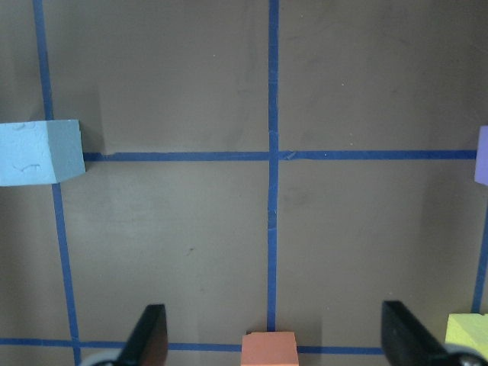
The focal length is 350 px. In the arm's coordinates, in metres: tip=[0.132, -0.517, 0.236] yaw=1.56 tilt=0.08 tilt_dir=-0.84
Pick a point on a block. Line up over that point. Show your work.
Block: at (41, 152)
Where the gripper would land: (269, 204)
Offset right in the image ≈ -0.217 m
Offset up in the image ≈ 0.064 m
Image right, in the arm's axes = (cos(yaw), sin(yaw)) = (cos(1.56), sin(1.56)) = (0.011, 1.000)
Image up, in the arm's axes = (-sin(yaw), cos(yaw)) = (-1.000, 0.011)
Move = offset right * image right + offset up * image up = -0.217 * (0.011, 1.000) + 0.064 * (-1.000, 0.011) = (-0.066, -0.216) m
Goal = tip + move = (0.132, -0.517) + (-0.066, -0.216) = (0.066, -0.733) m
Length of the move = sqrt((-0.066)^2 + (-0.216)^2) = 0.226 m
Lined up before moving (within 0.02 m)? 0.226 >= 0.02, so no
